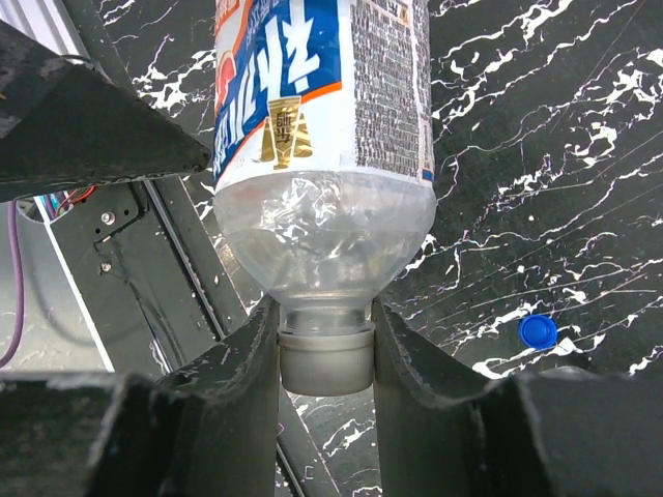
1. To make the bottle at pixel (320, 124) bump the blue cap at pixel (538, 331) by a sideways shove, should the shove go rightward or leftward, as the camera sees it?
rightward
2. Counting the bottle at pixel (320, 124) and the blue cap at pixel (538, 331), how many lie further right in the image than the blue cap at pixel (538, 331): none or one?
none
3. If the rule is 'grab the bottle at pixel (320, 124) unless it is farther from the camera than the blue cap at pixel (538, 331)', should the bottle at pixel (320, 124) be grabbed?
yes
